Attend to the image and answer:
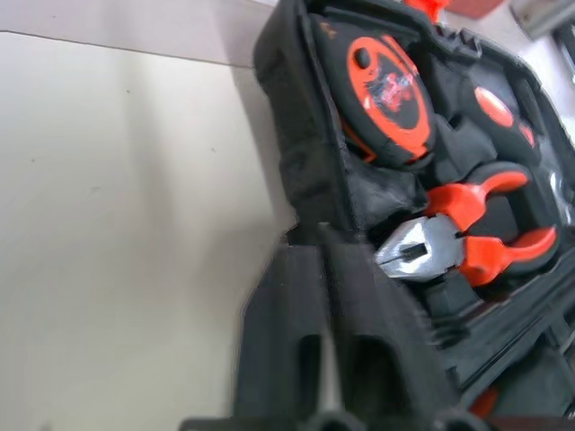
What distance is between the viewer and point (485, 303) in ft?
0.437

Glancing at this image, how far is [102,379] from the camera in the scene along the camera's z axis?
0.087 meters

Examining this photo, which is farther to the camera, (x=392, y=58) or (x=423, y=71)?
(x=423, y=71)

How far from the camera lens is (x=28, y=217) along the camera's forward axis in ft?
0.296

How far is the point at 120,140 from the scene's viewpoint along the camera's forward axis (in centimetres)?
10.9

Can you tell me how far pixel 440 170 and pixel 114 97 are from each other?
12.8cm

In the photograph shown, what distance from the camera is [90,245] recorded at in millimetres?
96

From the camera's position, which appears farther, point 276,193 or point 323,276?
point 276,193

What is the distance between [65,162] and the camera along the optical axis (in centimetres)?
9.9

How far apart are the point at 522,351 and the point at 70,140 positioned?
185 millimetres

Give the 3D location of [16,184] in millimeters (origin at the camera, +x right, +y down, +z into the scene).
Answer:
(-71, -9, 91)

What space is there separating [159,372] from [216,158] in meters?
0.070

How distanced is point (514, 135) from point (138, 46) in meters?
0.184

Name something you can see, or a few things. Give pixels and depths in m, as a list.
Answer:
- tape measure (386, 86): 0.134 m

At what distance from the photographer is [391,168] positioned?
0.133 m

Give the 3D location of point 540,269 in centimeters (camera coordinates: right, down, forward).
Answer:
(11.9, 2.5, 16.5)

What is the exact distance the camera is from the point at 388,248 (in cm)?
11.6

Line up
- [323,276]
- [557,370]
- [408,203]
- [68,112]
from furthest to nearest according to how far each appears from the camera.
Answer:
1. [557,370]
2. [408,203]
3. [68,112]
4. [323,276]
